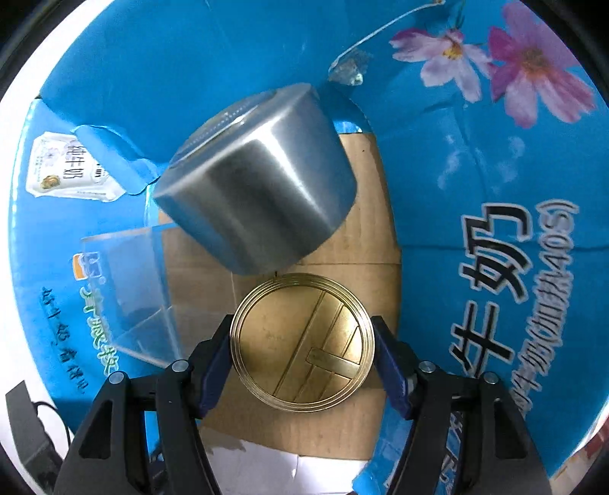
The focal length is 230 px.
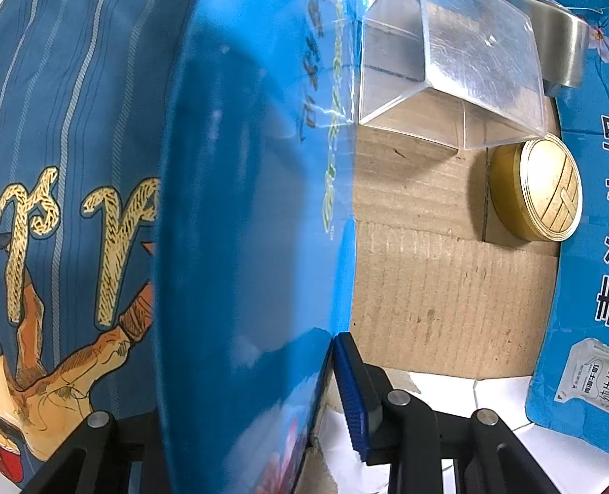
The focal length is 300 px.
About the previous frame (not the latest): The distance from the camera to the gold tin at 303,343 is 4 in.
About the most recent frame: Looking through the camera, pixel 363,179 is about 8 in away.
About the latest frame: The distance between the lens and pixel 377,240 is 8 in.
